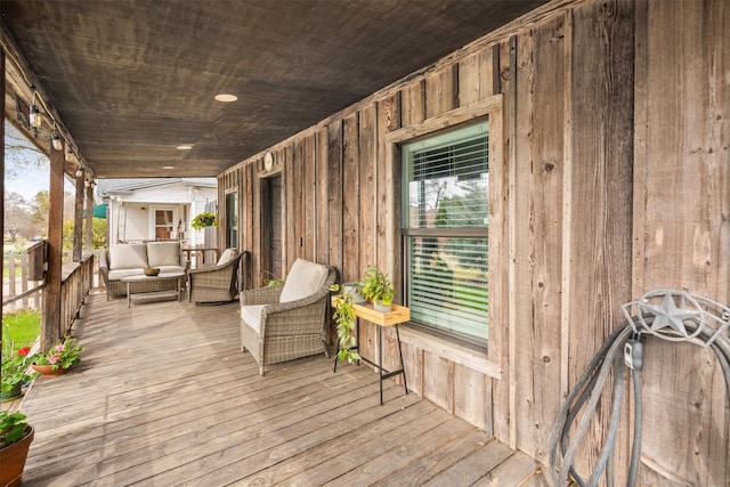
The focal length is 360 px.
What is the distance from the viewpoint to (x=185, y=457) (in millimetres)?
1958

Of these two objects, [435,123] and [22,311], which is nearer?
[435,123]

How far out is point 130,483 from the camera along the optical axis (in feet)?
5.77

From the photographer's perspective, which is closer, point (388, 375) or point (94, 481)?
point (94, 481)

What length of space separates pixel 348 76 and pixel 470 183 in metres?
1.22

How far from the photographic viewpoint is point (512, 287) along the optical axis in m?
2.03

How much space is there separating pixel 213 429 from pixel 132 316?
11.8 feet

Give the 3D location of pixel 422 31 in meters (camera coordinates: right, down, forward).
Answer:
(0.33, -1.21, 2.03)

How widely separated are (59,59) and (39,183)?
281 cm

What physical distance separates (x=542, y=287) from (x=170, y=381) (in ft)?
9.39

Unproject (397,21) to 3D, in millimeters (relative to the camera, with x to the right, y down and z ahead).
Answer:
(174, -1190, 1913)

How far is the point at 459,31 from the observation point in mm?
2041

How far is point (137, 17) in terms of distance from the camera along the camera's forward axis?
6.12 ft

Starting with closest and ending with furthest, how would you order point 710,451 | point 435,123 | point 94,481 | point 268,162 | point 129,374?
point 710,451 → point 94,481 → point 435,123 → point 129,374 → point 268,162

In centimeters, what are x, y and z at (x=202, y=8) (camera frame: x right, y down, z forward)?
(-81, -118, 179)

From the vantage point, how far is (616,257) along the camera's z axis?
1.61 meters

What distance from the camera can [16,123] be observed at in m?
3.66

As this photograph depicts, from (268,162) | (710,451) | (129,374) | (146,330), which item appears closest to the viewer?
(710,451)

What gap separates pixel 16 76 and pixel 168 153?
312 cm

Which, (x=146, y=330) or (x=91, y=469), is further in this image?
(x=146, y=330)

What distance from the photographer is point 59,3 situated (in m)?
1.74

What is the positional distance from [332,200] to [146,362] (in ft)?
7.64

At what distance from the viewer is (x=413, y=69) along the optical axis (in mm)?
2539
